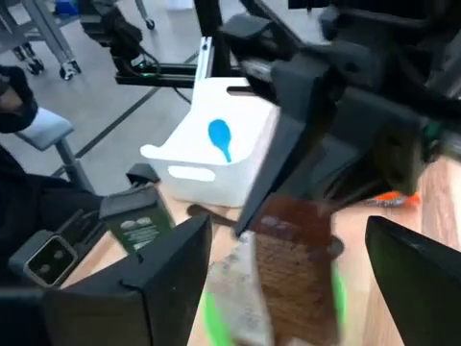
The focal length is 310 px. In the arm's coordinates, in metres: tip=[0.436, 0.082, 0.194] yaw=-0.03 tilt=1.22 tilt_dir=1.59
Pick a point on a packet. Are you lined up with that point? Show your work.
Packet: pixel (292, 269)
Going straight down, the gripper lands at: (293, 254)
Offset right in the image ~ -0.001 m
Offset up in the image ~ -0.003 m
Image right, in the arm's axes = (cos(yaw), sin(yaw)) = (cos(-0.03), sin(-0.03)) = (1.000, -0.030)
Image up, in the arm's axes = (-sin(yaw), cos(yaw)) = (0.030, 1.000)
Move = offset right * image right + offset up * image up = -0.001 * (1.000, -0.030) + (-0.003) * (0.030, 1.000) = (-0.001, -0.003) m
Goal = tip + move = (0.436, 0.082) + (-0.001, -0.003) = (0.435, 0.079) m
Distance to move = sqrt((-0.001)**2 + (-0.003)**2) = 0.003 m
Lined up (within 0.02 m)? 0.003 < 0.02, so yes
